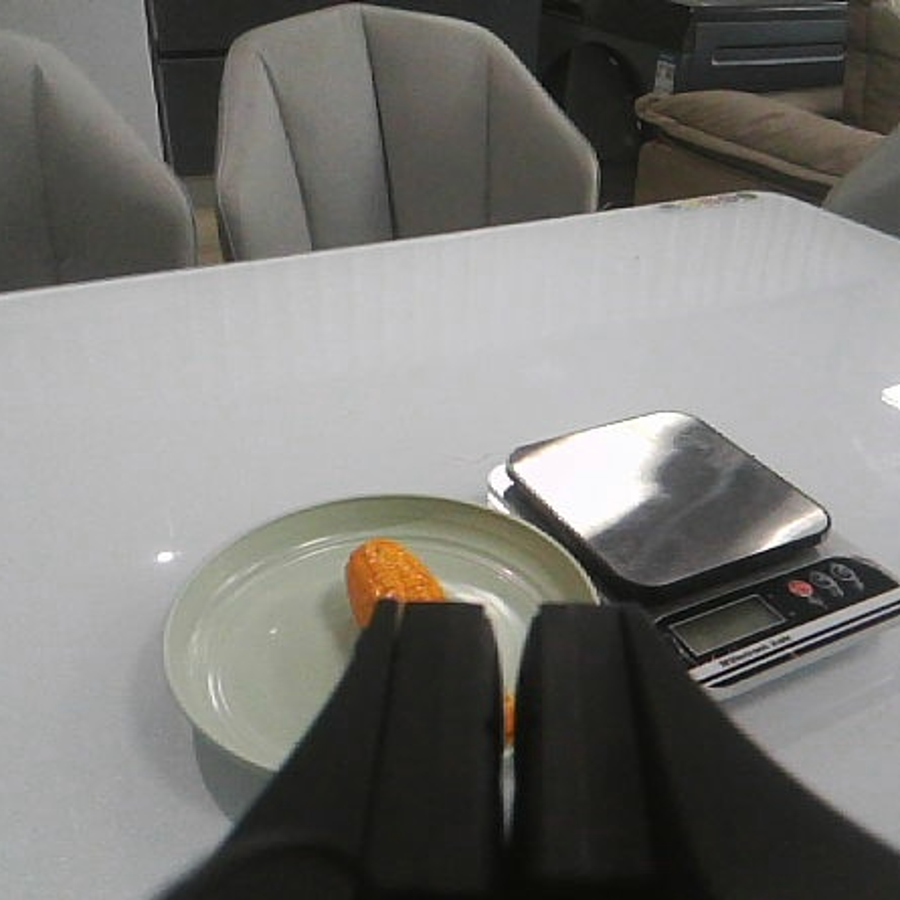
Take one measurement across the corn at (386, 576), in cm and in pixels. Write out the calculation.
Physical size ≈ 3.8 cm
Opposite edges: (346, 590), (424, 564)
Apparent size = √((424 − 346)² + (590 − 564)²) = 82 px
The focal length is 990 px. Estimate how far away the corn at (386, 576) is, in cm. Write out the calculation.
Depth = focal length × physical size ÷ apparent size = 990 × 3.8 ÷ 82 = 45.9 cm
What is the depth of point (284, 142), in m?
1.168
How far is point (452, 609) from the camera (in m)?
0.109
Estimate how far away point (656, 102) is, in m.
2.022
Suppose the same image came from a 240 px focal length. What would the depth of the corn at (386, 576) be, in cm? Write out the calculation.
Depth = focal length × physical size ÷ apparent size = 240 × 3.8 ÷ 82 = 11.1 cm
